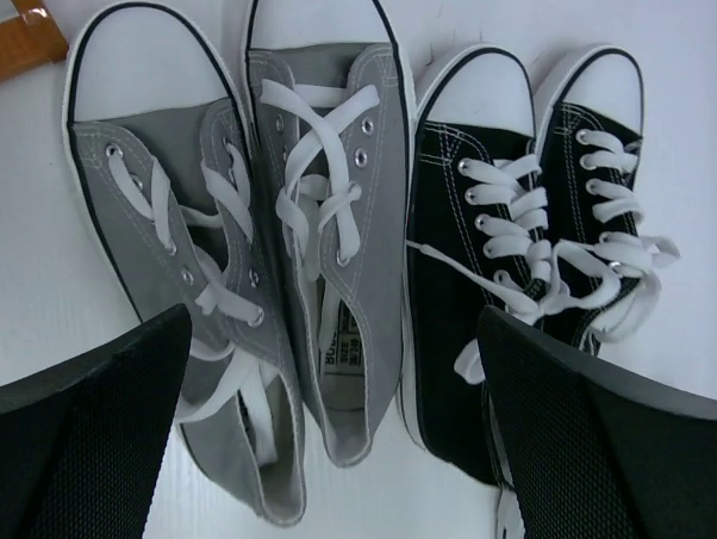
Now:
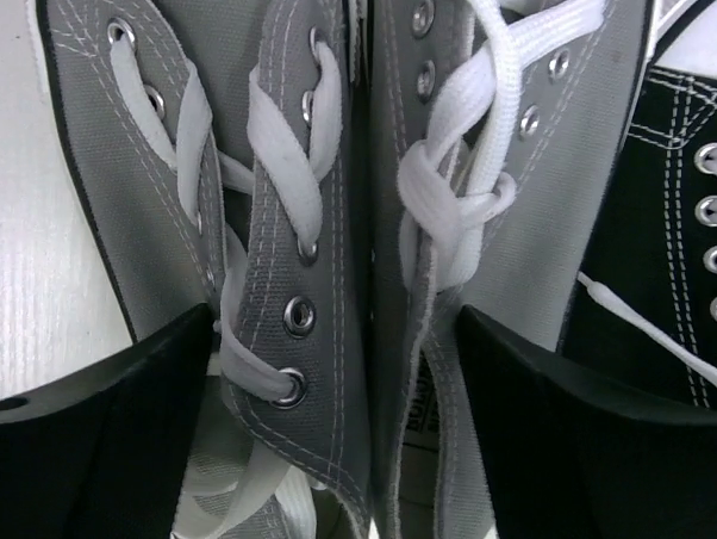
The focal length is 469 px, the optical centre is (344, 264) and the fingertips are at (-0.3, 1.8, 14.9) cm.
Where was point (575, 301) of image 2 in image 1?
[416, 259]
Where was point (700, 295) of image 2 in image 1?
[477, 242]
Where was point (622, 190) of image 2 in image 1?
[424, 191]
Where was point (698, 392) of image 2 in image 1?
[489, 301]
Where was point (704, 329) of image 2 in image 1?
[482, 261]
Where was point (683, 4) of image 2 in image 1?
[432, 87]
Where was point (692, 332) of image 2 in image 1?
[477, 263]
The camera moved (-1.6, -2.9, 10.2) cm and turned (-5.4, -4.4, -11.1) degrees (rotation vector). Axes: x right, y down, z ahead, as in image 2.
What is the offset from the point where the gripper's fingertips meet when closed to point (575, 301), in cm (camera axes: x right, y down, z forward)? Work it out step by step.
Match in image 1: (416, 259)
Lens distortion: small
Without the rotation = (416, 259) rotated by (5.4, 4.4, 11.1) degrees = (457, 232)
Parallax in x = 457 - 575 = -118 px
Pixels from centre = 457 - 344 = 113 px
Depth = (focal length * move right - pixels from centre * move ahead) / parallax = (469 * (-1.6) - 113 * 10.2) / (-118) = (-750.4 - 1152.6) / (-118) = -1903 / (-118) = 16.1 cm
Right of the camera = (x - centre x) * depth / focal length = (575 - 344) * 16.1 / 469 = 7.9 cm
Down from the camera = (y - centre y) * depth / focal length = (301 - 264) * 16.1 / 469 = 1.3 cm
From the fingertips = (right, down, depth) - fingertips = (7.9, 1.3, 16.1) - (-0.3, 1.8, 14.9) = (8.2, -0.5, 1.2) cm
Between the fingers? no
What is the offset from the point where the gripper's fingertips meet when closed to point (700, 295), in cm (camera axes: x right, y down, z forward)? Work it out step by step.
Match in image 1: (477, 242)
Lens distortion: small
Without the rotation = (477, 242) rotated by (5.4, 4.4, 11.1) degrees = (524, 227)
Parallax in x = 524 - 700 = -176 px
Pixels from centre = 524 - 344 = 180 px
Depth = (focal length * move right - pixels from centre * move ahead) / parallax = (469 * (-1.6) - 180 * 10.2) / (-176) = (-750.4 - 1836) / (-176) = -2586.4 / (-176) = 14.7 cm
Right of the camera = (x - centre x) * depth / focal length = (700 - 344) * 14.7 / 469 = 11.2 cm
Down from the camera = (y - centre y) * depth / focal length = (295 - 264) * 14.7 / 469 = 1.0 cm
From the fingertips = (right, down, depth) - fingertips = (11.2, 1.0, 14.7) - (-0.3, 1.8, 14.9) = (11.5, -0.8, -0.2) cm
Between the fingers? no
